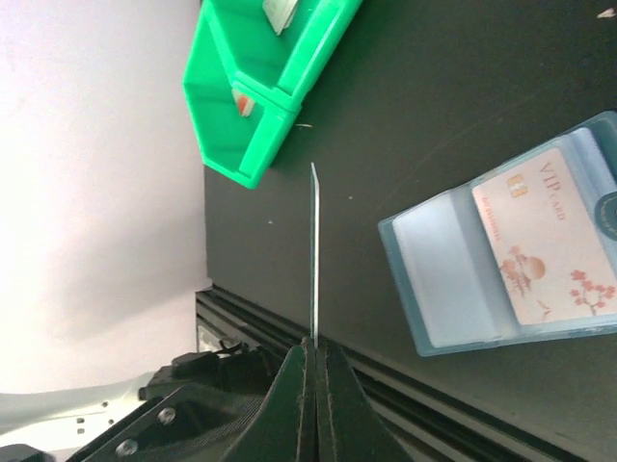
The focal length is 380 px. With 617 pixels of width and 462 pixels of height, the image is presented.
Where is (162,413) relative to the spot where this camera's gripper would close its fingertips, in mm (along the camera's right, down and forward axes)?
(-63, 44, 64)

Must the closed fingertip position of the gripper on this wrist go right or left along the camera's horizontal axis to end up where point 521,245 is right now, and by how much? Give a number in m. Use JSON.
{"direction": "right", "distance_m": 0.118}

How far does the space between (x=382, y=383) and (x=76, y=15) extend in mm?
723

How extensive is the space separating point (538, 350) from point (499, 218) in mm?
80

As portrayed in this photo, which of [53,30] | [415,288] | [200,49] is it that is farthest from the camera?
[53,30]

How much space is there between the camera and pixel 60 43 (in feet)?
1.992

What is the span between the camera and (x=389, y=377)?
319 millimetres

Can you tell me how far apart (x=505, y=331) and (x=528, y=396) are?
0.139 ft

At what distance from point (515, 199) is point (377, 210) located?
0.124 meters

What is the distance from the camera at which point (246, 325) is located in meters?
0.539

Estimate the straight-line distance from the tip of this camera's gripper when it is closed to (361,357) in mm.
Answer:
271

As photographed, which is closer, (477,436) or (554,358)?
(554,358)

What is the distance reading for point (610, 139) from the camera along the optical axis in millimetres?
180

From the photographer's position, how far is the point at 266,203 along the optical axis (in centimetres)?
48.6

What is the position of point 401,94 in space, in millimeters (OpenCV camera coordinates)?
(75, -107, 292)

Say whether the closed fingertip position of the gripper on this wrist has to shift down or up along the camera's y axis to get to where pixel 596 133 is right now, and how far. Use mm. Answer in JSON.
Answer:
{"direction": "up", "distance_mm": 82}

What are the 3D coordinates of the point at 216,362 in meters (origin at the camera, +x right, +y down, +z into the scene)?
(-0.100, 0.149, 0.429)

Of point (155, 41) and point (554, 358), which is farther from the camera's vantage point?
point (155, 41)

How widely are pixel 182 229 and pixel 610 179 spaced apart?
2.207 ft

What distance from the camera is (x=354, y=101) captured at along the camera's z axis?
337 millimetres

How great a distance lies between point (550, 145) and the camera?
7.67 inches

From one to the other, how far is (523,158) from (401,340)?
16.7 cm

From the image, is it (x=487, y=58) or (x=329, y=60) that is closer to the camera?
(x=487, y=58)

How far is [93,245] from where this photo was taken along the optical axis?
0.651 m

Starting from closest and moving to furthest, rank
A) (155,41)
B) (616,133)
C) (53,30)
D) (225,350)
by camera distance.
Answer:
(616,133) < (225,350) < (53,30) < (155,41)

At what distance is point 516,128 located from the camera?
0.725 feet

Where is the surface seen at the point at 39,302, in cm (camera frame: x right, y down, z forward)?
(-43.5, 11.6, 61.1)
